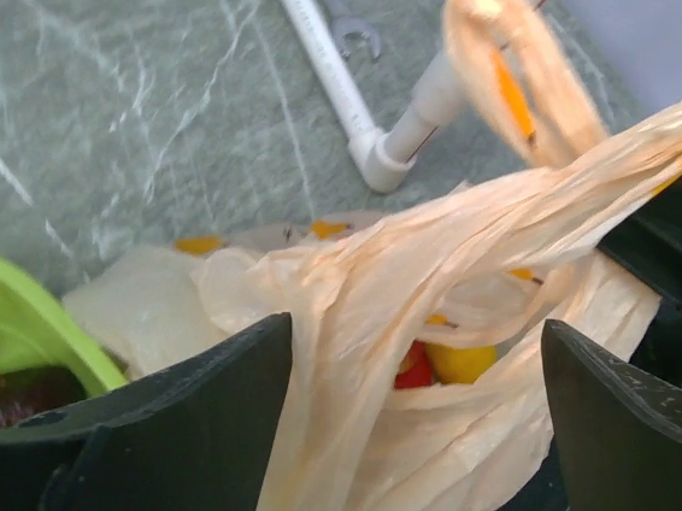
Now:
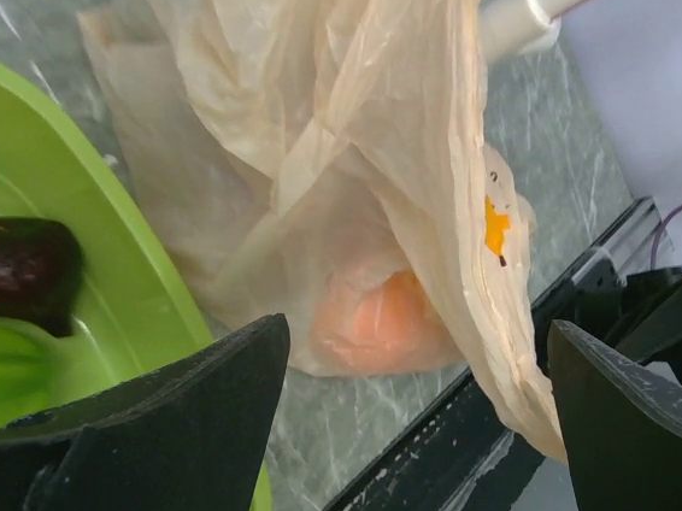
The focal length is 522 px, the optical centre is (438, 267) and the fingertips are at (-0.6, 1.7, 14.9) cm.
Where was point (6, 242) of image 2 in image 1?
[4, 395]
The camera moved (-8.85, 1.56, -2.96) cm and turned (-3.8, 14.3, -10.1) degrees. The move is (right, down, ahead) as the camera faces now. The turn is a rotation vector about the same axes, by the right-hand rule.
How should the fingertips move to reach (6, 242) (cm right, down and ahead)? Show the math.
In image 1: (4, 395)
Lens distortion: small
With the camera's turn undone = (4, 395) rotated by (3.8, -14.3, 10.1) degrees = (-294, 278)
Parallax in x = -294 - 6 = -300 px
Pixels from centre = -294 - 438 = -732 px
Depth = (focal length × move right - pixels from centre × move ahead) / parallax = (522 × (-8.85) - (-732) × (-2.96)) / (-300) = (-4619.7 - 2166.72) / (-300) = -6786.42 / (-300) = 22.6 cm
Right of the camera ≈ -19.0 cm
Down from the camera ≈ -1.1 cm
Offset = (right, down, depth) - fingertips = (-19.0, -1.1, 22.6) - (-0.6, 1.7, 14.9) = (-18.4, -2.8, 7.7) cm
Would closing now pinch that exact spot? no
